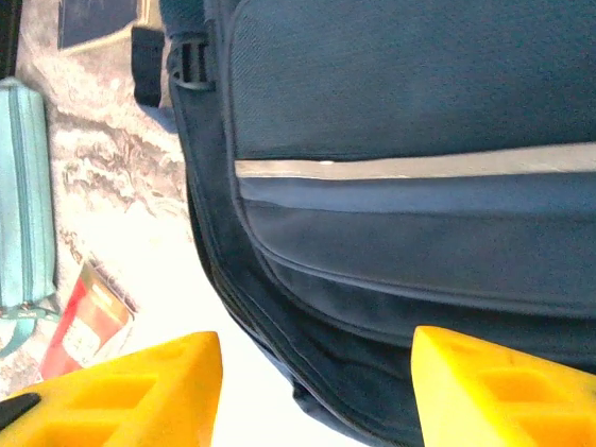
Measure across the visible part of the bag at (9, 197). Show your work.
Physical span ≈ 26.6 cm
Opposite edges: (4, 81), (16, 348)
Apparent span = sqrt((16 - 4)^2 + (348 - 81)^2) = 267 px
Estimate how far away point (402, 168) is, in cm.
18.0
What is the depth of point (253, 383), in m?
0.291
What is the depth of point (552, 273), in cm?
15.1
